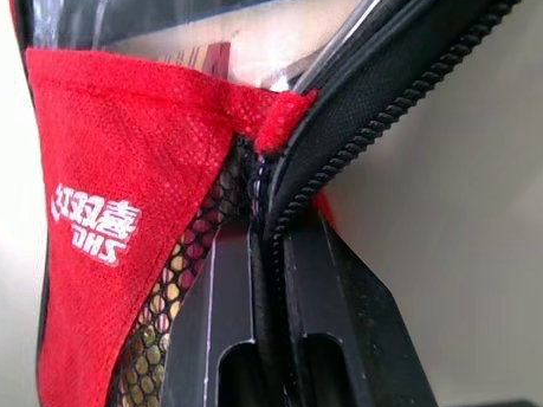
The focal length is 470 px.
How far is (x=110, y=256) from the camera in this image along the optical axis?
0.115 m

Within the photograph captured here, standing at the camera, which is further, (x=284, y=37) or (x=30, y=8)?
(x=30, y=8)

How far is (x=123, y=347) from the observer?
0.114 meters

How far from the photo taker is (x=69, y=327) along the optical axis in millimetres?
130

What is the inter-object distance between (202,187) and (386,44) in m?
0.048

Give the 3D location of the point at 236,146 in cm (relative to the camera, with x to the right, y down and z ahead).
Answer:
(-0.7, -1.2, 9.5)

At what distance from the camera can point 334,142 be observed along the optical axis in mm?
76

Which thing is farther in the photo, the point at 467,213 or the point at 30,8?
the point at 30,8

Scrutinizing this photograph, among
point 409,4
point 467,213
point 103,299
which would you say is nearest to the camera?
point 409,4

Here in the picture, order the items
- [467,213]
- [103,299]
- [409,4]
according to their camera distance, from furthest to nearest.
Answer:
[103,299] → [467,213] → [409,4]

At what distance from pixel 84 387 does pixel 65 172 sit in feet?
0.197

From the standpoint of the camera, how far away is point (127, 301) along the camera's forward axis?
11.2cm

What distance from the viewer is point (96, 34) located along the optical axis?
128mm

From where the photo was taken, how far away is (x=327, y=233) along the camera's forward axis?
0.265 feet

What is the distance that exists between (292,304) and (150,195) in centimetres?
5.2

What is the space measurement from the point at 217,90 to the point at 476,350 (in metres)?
0.071

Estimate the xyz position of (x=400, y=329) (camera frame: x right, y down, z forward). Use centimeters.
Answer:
(1.8, 1.7, 6.6)

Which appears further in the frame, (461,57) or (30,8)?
(30,8)

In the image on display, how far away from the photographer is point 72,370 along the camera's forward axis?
13.0cm

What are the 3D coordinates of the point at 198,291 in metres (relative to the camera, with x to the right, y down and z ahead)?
(-0.012, 0.014, 0.075)

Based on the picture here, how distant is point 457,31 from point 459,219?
35 mm

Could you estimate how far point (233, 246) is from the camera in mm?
84
